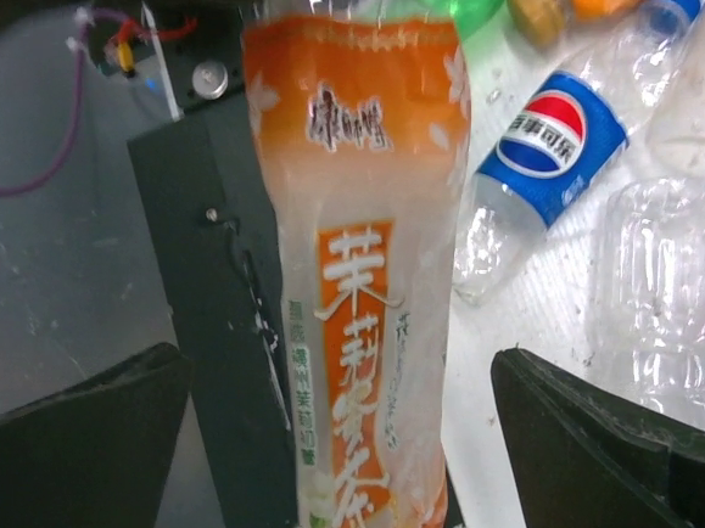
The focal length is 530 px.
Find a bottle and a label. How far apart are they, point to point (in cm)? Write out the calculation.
Bottle: at (588, 108), depth ≈ 30.1 cm
Label: at (564, 139), depth ≈ 30.0 cm
Difference in the image plane ≈ 2.3 cm
Depth difference = 30.1 - 30.0 = 0.1 cm
Straight-line distance = sqrt(difference in the image plane^2 + depth difference^2) = sqrt(2.3^2 + 0.1^2) = 2.3 cm
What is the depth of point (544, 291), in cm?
34.7
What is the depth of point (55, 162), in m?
0.453
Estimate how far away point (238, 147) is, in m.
0.409
